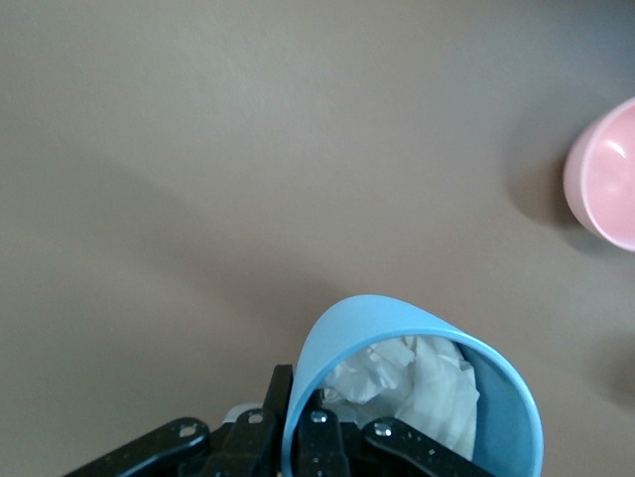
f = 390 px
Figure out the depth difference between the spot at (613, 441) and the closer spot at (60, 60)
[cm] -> about 11.3 cm
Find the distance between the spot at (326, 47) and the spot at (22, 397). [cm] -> about 44.4 cm
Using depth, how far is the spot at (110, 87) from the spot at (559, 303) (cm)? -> about 49.0 cm
